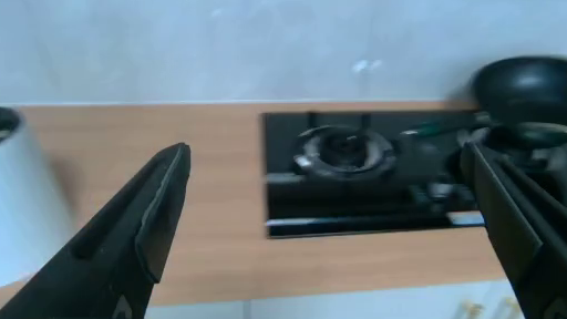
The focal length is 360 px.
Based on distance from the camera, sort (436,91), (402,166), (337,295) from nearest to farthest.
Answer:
(337,295), (402,166), (436,91)

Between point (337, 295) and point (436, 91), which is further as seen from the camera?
point (436, 91)

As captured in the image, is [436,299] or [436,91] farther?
[436,91]

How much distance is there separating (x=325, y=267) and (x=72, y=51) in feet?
2.541

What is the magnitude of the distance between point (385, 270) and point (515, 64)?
0.698m

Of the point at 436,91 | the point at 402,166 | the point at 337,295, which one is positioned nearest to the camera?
the point at 337,295

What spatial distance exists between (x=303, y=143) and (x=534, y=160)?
51.1 centimetres

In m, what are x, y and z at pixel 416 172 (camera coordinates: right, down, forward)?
(0.279, 0.027, 0.743)

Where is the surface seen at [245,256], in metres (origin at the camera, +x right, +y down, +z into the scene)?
(-0.058, 0.149, 0.560)

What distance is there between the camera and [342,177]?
28.51 inches

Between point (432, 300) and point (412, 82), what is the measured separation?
25.22 inches

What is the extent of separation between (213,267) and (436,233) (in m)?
0.378

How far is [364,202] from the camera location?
0.671 metres

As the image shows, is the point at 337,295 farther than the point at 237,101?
No

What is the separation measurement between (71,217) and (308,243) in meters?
0.386

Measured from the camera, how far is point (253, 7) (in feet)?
2.781

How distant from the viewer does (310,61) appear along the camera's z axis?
94.6 centimetres

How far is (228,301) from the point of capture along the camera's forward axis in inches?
19.82

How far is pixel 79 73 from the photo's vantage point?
35.96 inches

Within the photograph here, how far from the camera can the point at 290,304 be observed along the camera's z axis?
544 mm

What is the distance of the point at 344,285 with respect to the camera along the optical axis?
0.535 meters

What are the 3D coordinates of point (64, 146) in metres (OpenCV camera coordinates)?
(-0.462, -0.027, 0.788)

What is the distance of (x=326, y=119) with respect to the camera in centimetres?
90.3
